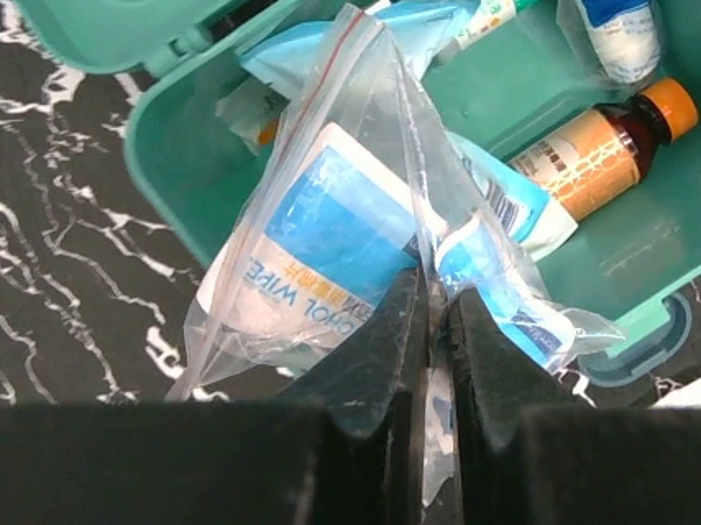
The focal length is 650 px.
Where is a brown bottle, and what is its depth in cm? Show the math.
Position in the image: (598, 155)
Opposite edges: (547, 188), (688, 97)
Apparent size = √((688 − 547)² + (188 − 97)²) = 168 px
Actual size ≈ 8.2 cm
Depth = focal length × actual size / apparent size = 650 × 8.2 / 168 = 31.7 cm
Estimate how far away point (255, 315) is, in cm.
14.1
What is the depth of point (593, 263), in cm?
27.9
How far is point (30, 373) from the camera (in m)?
0.34
